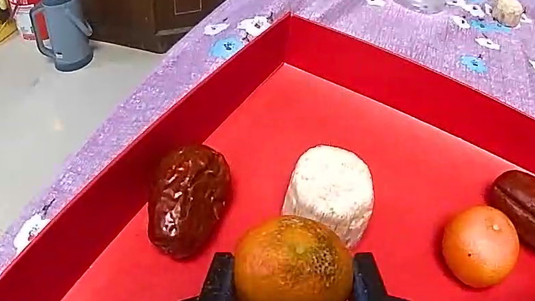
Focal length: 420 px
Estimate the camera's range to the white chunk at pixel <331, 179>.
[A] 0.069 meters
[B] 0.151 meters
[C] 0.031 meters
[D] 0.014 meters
[B]
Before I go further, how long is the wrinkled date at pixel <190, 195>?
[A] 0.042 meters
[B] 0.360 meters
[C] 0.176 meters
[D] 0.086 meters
[A]
